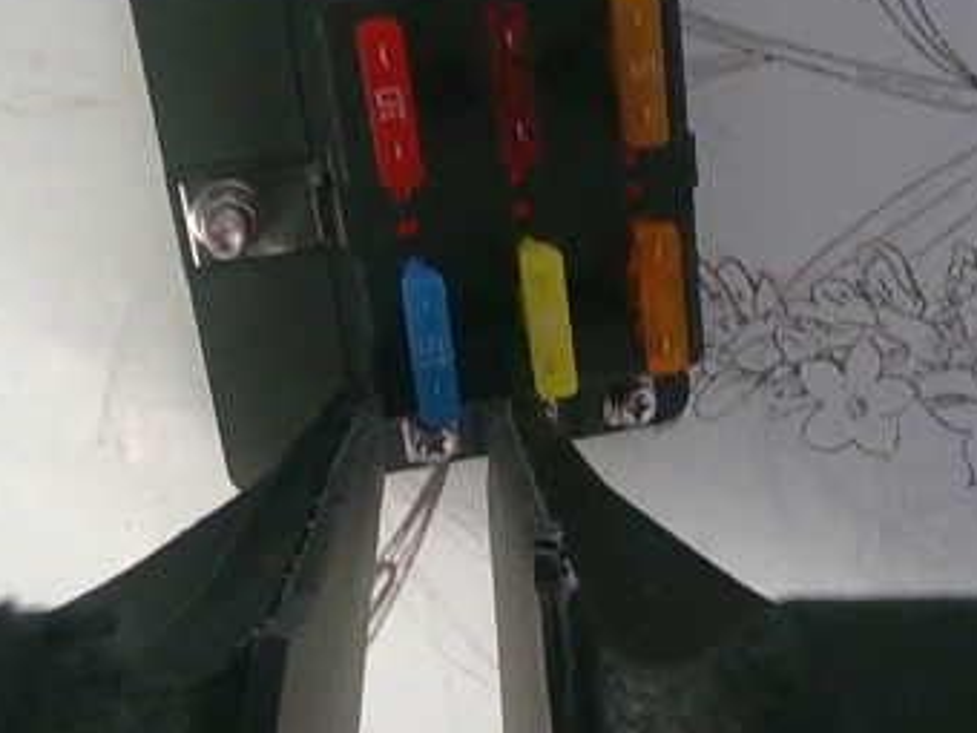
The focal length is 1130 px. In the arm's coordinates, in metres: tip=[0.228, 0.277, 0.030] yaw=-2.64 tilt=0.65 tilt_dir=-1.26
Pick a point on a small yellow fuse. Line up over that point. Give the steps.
Small yellow fuse: at (541, 263)
Spot straight below the gripper: (408, 422)
Gap right in the image ~ 0.016 m
Gap up in the image ~ 0.022 m
Image right, in the arm's axes = (cos(yaw), sin(yaw)) = (cos(-2.64), sin(-2.64)) = (-0.877, -0.481)
Image up, in the arm's axes = (-sin(yaw), cos(yaw)) = (0.481, -0.877)
Move = gap right * image right + gap up * image up = 0.016 * (-0.877, -0.481) + 0.022 * (0.481, -0.877) = (-0.003, -0.027) m
New position = tip + move = (0.228, 0.277) + (-0.003, -0.027) = (0.225, 0.250) m
Distance to move = sqrt((-0.003)**2 + (-0.027)**2) = 0.027 m
Lined up already (within 0.02 m)? 0.027 >= 0.02, so no
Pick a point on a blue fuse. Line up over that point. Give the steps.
Blue fuse: at (426, 294)
Spot straight below the gripper: (408, 422)
Gap right in the image ~ 0.002 m
Gap up in the image ~ 0.017 m
Image right, in the arm's axes = (cos(yaw), sin(yaw)) = (cos(-2.64), sin(-2.64)) = (-0.877, -0.481)
Image up, in the arm's axes = (-sin(yaw), cos(yaw)) = (0.481, -0.877)
Move = gap right * image right + gap up * image up = 0.002 * (-0.877, -0.481) + 0.017 * (0.481, -0.877) = (0.006, -0.016) m
New position = tip + move = (0.228, 0.277) + (0.006, -0.016) = (0.234, 0.261) m
Distance to move = sqrt(0.006**2 + (-0.016)**2) = 0.017 m
Lined up already (within 0.02 m)? 0.017 < 0.02, so yes
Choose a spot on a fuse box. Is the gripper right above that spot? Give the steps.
Fuse box: at (415, 70)
Spot straight below the gripper: (408, 422)
Gap right in the image ~ 0.002 m
Gap up in the image ~ 0.045 m
Image right, in the arm's axes = (cos(yaw), sin(yaw)) = (cos(-2.64), sin(-2.64)) = (-0.877, -0.481)
Image up, in the arm's axes = (-sin(yaw), cos(yaw)) = (0.481, -0.877)
Move = gap right * image right + gap up * image up = 0.002 * (-0.877, -0.481) + 0.045 * (0.481, -0.877) = (0.020, -0.040) m
New position = tip + move = (0.228, 0.277) + (0.020, -0.040) = (0.248, 0.237) m
Distance to move = sqrt(0.020**2 + (-0.040)**2) = 0.045 m
Lined up (within 0.02 m)? 0.045 >= 0.02, so no
